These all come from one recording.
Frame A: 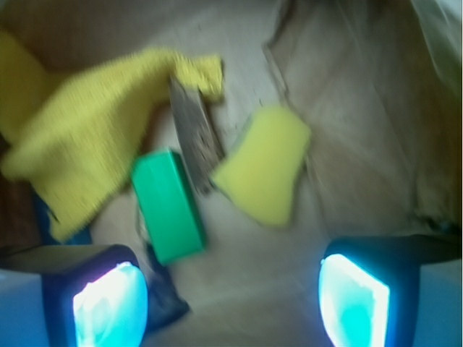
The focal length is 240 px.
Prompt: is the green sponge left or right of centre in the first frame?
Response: left

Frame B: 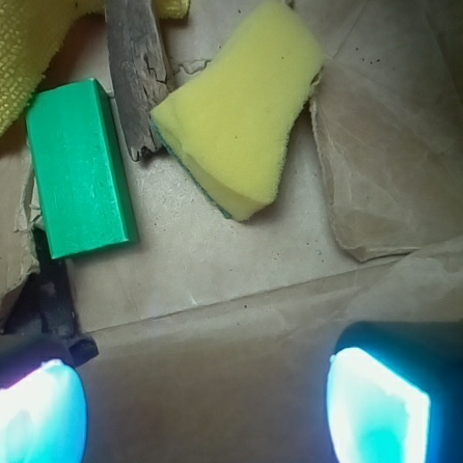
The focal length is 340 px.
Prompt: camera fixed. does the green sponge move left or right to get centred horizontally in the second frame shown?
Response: right

